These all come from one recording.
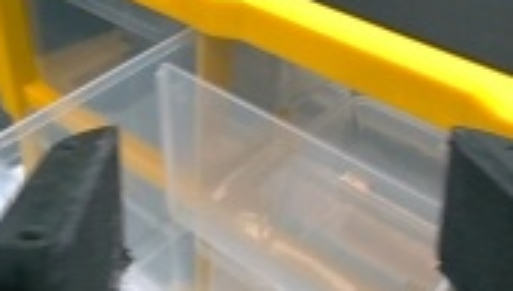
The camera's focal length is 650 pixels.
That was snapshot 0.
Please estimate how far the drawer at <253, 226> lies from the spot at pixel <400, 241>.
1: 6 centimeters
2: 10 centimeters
1

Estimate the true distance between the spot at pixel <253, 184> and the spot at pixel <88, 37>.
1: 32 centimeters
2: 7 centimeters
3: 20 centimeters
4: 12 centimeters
4

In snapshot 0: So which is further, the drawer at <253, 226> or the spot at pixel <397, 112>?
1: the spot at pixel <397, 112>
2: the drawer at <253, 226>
2

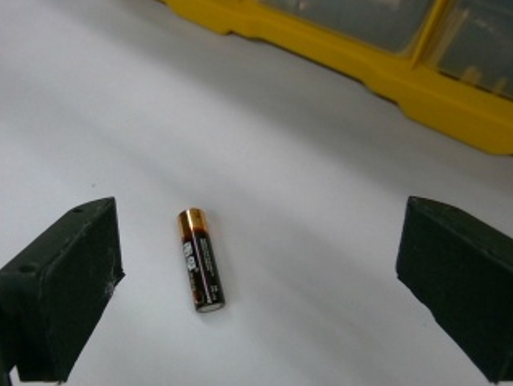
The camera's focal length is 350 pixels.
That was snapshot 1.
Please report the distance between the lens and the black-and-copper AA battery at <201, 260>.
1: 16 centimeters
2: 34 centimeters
1

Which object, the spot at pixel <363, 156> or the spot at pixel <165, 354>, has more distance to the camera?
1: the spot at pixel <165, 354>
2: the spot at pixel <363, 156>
2

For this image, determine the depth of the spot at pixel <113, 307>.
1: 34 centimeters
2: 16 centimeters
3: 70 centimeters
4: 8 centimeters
2

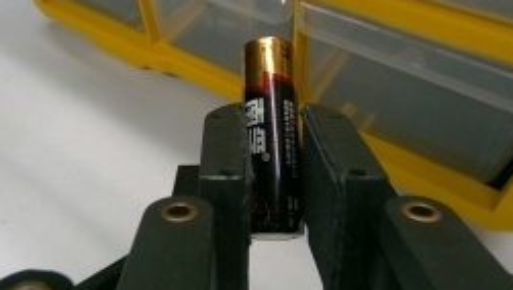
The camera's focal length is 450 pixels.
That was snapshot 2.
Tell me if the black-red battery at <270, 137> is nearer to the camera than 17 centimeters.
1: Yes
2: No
1

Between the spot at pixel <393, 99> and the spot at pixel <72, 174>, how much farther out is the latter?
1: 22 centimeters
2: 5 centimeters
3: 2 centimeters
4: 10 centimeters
2

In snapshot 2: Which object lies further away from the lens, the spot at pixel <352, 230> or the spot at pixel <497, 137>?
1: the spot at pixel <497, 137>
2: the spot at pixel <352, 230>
1

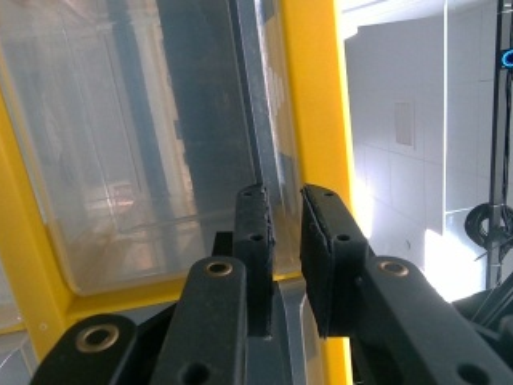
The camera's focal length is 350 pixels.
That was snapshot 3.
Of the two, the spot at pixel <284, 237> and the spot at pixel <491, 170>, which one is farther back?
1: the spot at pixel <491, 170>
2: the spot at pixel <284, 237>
1

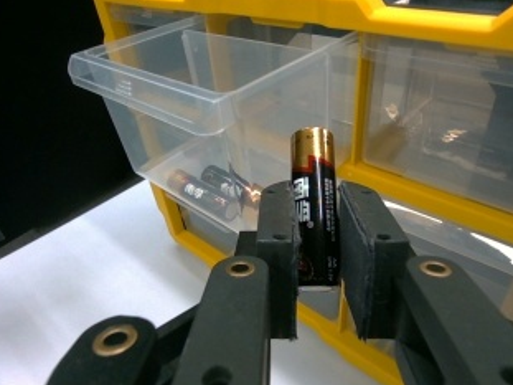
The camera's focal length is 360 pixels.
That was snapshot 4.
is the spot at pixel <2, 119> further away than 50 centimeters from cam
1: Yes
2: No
1

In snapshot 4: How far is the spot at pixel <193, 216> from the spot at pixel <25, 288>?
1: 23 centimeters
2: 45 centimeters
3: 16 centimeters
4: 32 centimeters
1

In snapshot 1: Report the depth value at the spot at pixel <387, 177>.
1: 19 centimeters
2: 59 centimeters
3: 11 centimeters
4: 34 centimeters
1

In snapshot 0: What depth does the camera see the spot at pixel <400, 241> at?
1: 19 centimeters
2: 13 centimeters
1

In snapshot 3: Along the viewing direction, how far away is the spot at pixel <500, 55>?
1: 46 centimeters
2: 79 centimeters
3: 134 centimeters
3

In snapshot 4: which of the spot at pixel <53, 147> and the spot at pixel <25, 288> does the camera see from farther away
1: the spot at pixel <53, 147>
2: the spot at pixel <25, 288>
1

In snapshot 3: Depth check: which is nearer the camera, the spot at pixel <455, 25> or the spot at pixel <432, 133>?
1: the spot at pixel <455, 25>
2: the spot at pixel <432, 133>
1

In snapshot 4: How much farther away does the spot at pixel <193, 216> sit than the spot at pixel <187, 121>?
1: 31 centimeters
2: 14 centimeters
1

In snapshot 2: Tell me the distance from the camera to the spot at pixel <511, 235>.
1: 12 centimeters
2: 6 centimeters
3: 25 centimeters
3

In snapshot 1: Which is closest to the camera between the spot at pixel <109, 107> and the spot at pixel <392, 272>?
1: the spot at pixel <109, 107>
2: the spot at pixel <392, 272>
2

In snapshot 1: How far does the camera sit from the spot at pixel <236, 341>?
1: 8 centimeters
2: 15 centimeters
2

